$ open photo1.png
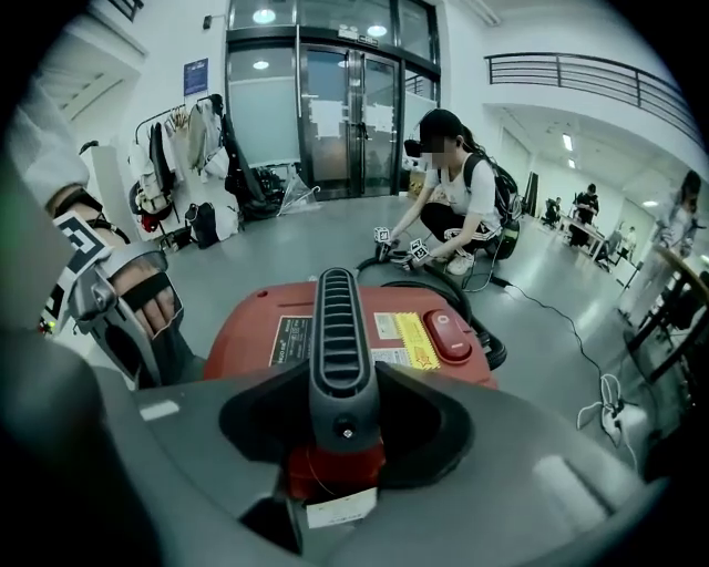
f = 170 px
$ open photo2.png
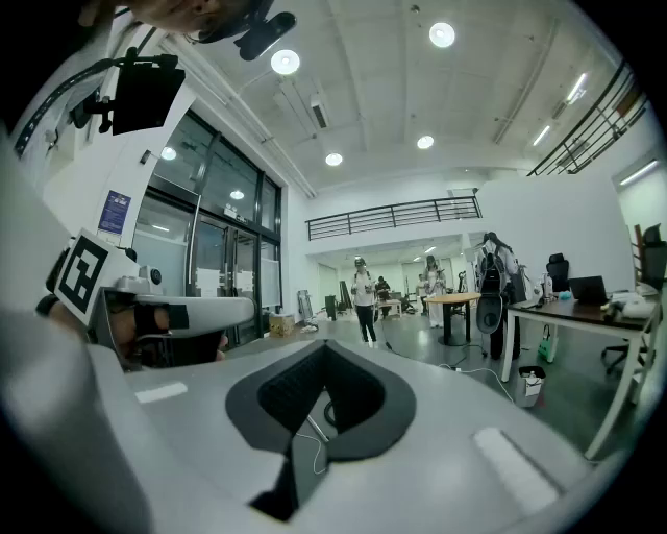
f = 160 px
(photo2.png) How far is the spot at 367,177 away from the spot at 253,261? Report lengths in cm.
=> 479 cm
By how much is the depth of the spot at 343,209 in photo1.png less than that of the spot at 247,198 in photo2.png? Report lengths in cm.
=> 138 cm
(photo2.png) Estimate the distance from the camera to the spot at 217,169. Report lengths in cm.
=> 260 cm
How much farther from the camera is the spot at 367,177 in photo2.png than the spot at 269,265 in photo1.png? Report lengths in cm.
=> 419 cm
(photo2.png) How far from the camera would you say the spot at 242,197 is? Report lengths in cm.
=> 338 cm
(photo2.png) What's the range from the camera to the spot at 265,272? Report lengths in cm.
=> 400 cm
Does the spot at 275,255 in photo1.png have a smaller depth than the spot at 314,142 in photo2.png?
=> Yep
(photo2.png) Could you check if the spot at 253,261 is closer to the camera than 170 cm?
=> Nope
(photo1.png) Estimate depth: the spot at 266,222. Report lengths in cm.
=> 189 cm
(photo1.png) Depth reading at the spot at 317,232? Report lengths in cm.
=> 158 cm
